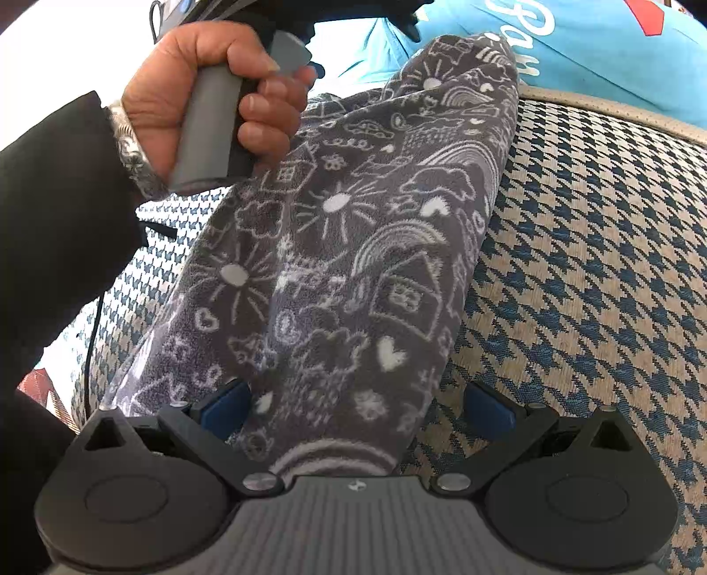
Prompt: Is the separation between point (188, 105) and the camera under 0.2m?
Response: yes

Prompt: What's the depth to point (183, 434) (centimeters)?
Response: 6.9cm

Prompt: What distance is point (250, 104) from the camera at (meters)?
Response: 0.125m

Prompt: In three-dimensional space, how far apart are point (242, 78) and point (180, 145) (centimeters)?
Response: 4.3cm

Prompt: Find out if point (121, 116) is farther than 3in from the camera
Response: yes

